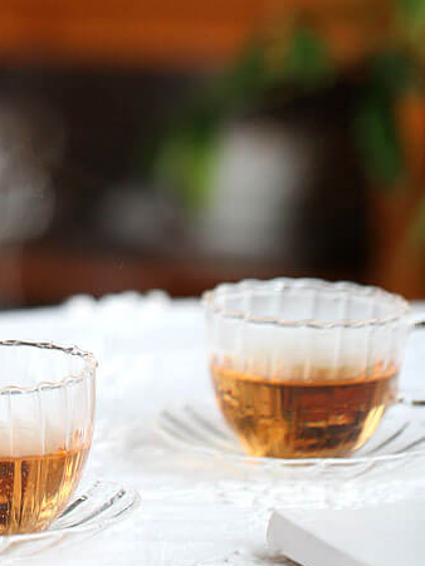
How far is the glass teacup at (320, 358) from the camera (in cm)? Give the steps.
Opposite edges: (204, 330), (410, 330)
Real size ≈ 6.8 cm
Apparent size = 410 − 204 = 206 px
Focal length ≈ 2820 px
Depth = focal length × real size / apparent size = 2820 × 6.8 / 206 = 93.1 cm
